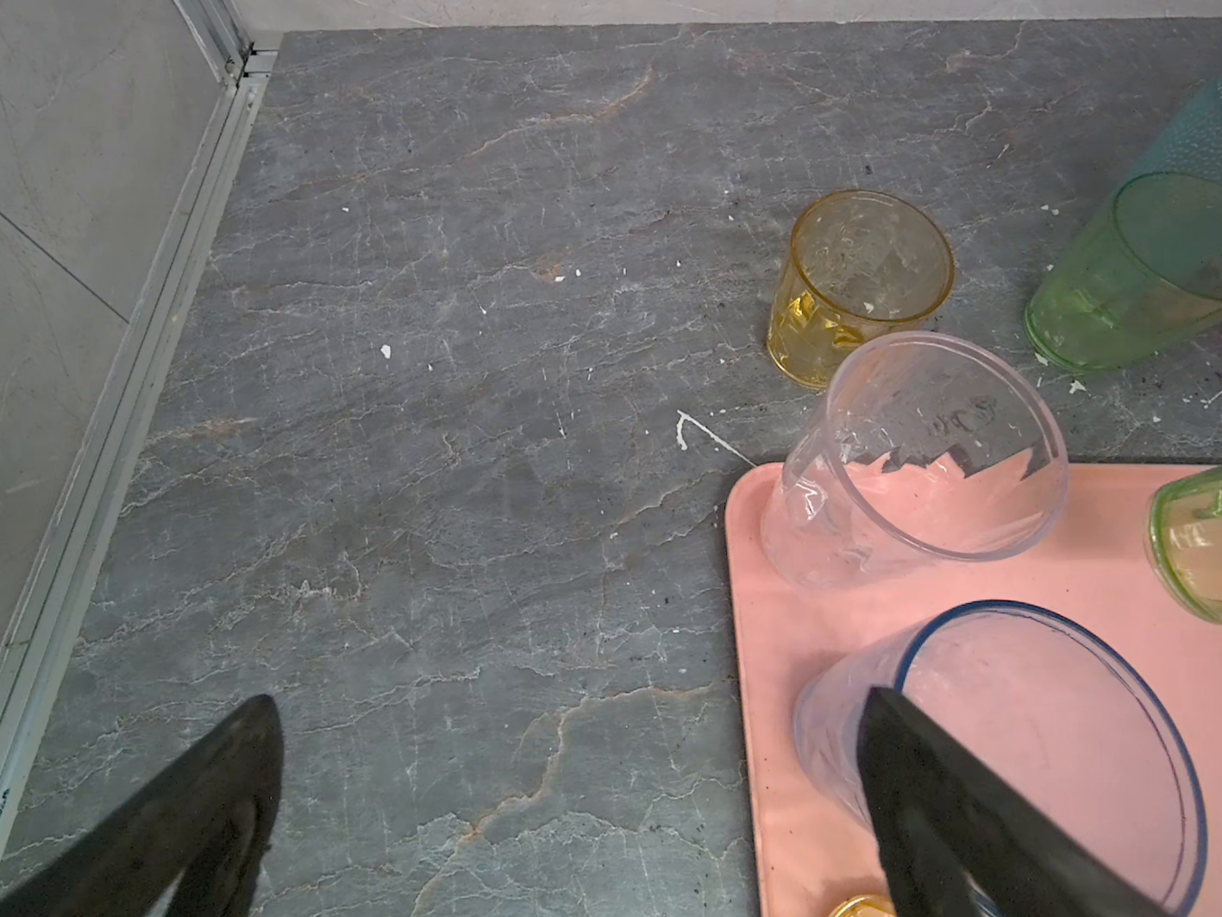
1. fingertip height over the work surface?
~23.1 cm
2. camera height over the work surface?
~33.8 cm
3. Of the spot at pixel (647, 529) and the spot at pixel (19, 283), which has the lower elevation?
the spot at pixel (647, 529)
